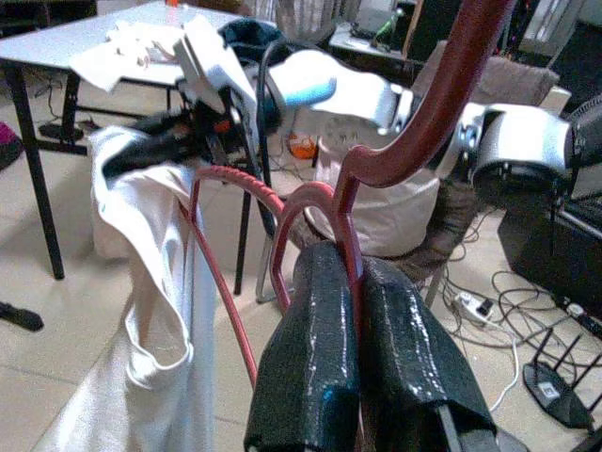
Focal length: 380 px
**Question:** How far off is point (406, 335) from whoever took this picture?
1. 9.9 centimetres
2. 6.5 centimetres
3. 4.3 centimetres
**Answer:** 2

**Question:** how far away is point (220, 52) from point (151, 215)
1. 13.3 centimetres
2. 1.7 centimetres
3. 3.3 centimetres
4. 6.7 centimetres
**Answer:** 1

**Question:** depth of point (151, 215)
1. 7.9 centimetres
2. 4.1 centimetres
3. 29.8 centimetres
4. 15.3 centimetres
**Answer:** 3

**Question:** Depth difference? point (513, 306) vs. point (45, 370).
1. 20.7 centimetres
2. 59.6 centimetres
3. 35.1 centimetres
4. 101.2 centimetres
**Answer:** 2

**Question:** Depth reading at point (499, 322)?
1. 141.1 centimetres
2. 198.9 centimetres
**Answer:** 1

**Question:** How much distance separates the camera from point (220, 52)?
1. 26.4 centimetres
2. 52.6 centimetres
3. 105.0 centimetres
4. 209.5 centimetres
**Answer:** 1

